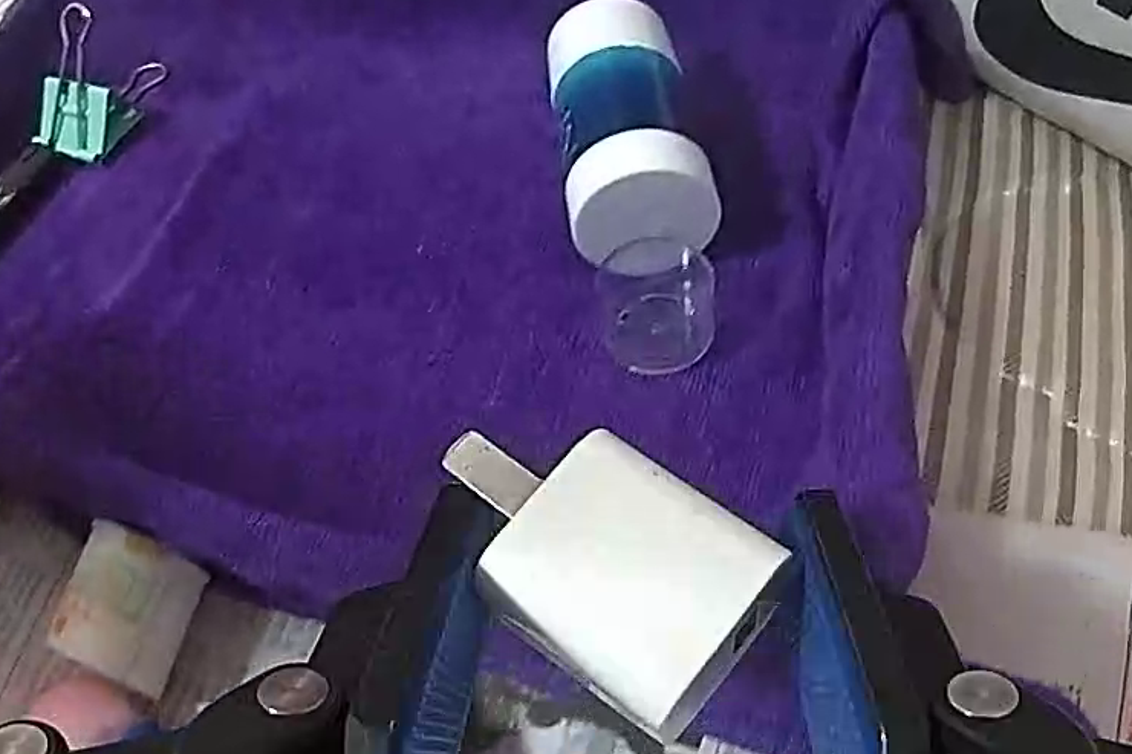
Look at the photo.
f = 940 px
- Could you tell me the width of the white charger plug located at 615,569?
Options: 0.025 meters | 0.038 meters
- 0.025 meters
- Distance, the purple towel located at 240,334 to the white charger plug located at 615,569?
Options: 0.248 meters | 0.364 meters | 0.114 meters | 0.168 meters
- 0.168 meters
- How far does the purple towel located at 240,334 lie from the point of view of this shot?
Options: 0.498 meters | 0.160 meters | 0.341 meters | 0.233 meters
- 0.233 meters
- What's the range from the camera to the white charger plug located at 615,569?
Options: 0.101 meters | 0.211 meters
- 0.101 meters
